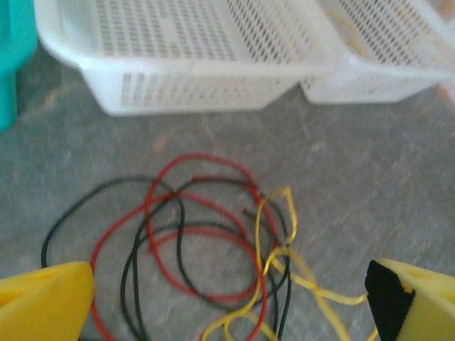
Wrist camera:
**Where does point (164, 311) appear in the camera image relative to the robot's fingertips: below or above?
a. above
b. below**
b. below

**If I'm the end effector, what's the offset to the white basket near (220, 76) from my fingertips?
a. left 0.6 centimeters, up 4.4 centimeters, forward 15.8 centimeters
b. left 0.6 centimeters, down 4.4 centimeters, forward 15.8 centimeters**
a. left 0.6 centimeters, up 4.4 centimeters, forward 15.8 centimeters

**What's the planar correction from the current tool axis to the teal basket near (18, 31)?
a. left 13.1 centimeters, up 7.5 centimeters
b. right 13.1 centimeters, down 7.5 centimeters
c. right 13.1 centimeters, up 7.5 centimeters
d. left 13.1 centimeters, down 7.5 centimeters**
a. left 13.1 centimeters, up 7.5 centimeters

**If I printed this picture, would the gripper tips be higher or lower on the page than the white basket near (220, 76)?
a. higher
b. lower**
b. lower

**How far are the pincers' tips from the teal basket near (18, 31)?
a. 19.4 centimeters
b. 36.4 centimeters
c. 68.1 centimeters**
a. 19.4 centimeters

